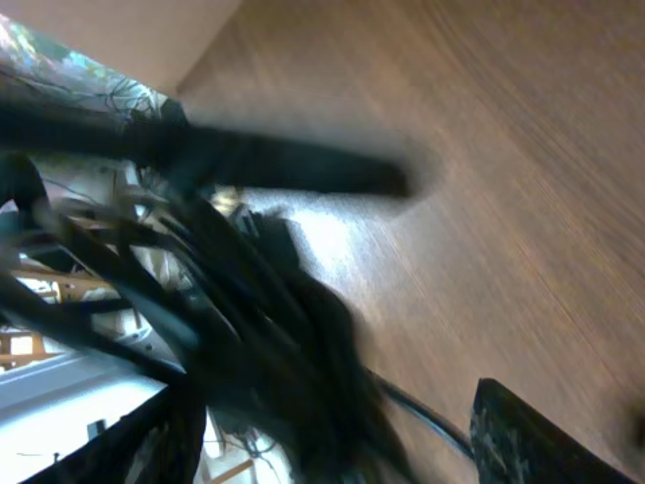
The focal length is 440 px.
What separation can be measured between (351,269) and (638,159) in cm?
30.6

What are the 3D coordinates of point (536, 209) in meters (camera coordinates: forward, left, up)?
(0.409, -0.206, 0.031)

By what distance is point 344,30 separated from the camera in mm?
595

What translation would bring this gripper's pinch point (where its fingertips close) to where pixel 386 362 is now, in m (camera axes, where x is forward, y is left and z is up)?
(0.383, -0.067, -0.098)

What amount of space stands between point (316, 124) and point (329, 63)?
8.7cm

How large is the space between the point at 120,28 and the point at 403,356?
2.166 feet

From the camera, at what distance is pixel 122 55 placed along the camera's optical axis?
74.0 cm

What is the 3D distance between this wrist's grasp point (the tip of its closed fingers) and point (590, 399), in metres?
0.360

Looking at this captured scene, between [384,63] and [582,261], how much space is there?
1.085 ft

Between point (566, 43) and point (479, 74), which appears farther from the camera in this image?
point (479, 74)

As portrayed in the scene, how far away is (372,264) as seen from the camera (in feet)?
1.668

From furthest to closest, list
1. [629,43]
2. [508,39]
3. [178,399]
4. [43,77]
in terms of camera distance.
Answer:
[43,77], [508,39], [629,43], [178,399]

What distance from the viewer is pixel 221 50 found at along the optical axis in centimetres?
75.6

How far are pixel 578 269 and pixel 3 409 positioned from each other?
481 millimetres

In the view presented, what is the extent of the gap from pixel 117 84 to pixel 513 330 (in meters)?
2.559

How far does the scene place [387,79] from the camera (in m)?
0.538

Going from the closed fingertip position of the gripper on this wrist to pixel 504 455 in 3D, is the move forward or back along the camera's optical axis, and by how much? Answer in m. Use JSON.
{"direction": "back", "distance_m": 0.019}

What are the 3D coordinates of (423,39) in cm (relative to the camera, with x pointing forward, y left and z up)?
(51.6, -12.2, 24.3)

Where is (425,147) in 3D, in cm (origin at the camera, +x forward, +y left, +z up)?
(49.2, -11.7, 10.8)

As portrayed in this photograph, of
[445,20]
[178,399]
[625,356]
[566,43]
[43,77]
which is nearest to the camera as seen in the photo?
[178,399]

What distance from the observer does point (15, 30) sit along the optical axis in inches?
80.60

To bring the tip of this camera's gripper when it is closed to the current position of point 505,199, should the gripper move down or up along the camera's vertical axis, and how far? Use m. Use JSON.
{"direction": "up", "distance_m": 0.077}

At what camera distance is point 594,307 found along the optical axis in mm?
367

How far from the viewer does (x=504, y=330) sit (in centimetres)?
40.9

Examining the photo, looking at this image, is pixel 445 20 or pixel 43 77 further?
pixel 43 77

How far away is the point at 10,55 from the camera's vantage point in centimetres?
211.4

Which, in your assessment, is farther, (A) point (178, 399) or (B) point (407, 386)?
(B) point (407, 386)
